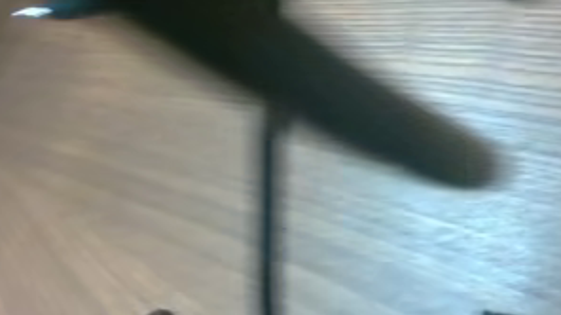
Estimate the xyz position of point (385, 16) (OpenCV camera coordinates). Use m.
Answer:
(0.048, -0.064, 0.273)

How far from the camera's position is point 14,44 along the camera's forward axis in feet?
2.145

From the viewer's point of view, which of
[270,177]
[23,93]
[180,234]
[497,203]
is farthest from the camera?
[23,93]

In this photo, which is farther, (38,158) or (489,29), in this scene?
(38,158)

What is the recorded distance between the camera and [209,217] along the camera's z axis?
1.013ft

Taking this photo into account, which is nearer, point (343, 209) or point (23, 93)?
point (343, 209)

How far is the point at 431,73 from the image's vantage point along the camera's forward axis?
24.2 cm

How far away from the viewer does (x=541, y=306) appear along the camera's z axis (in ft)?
0.586

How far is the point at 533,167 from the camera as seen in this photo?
196 millimetres

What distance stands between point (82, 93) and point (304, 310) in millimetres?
306

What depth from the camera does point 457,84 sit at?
23.1 centimetres

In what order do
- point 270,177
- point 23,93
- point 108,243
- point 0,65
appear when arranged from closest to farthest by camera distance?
point 270,177
point 108,243
point 23,93
point 0,65

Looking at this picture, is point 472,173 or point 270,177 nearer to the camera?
point 472,173

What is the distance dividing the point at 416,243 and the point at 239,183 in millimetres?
110

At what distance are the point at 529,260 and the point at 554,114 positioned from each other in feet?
0.163

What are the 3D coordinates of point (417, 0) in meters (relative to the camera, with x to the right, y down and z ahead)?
(0.061, -0.069, 0.263)

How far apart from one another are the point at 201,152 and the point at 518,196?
184 millimetres

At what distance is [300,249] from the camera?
257mm

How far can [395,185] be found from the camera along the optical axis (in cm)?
23.4

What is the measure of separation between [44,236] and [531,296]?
339mm

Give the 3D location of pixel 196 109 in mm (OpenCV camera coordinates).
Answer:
(-47, -28, 356)

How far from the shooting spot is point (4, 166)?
0.532 meters

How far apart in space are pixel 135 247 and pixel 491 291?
21.1 centimetres
